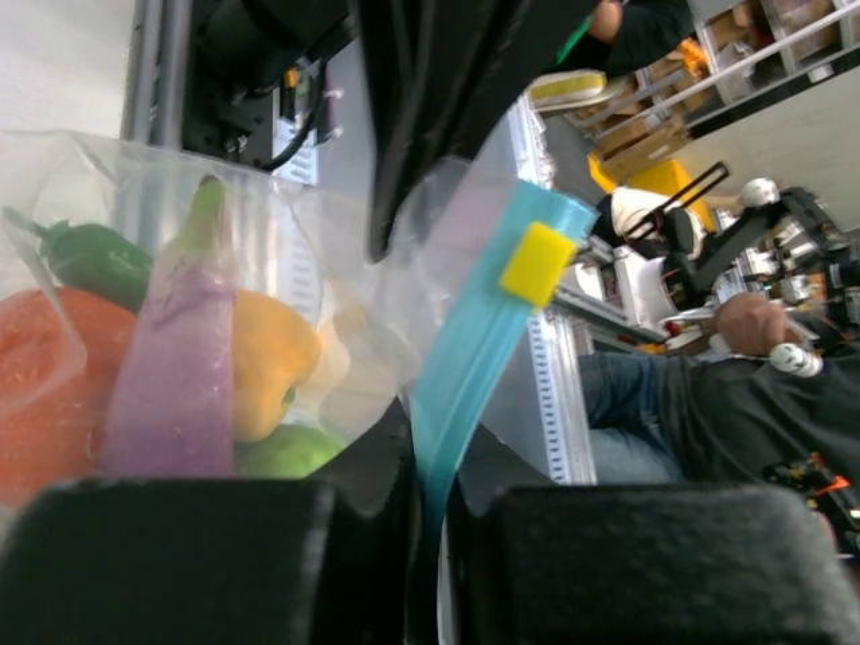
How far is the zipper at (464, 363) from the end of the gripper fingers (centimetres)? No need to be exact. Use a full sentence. From the fingertips, the distance to the zipper at (464, 363) comes to 6 centimeters.
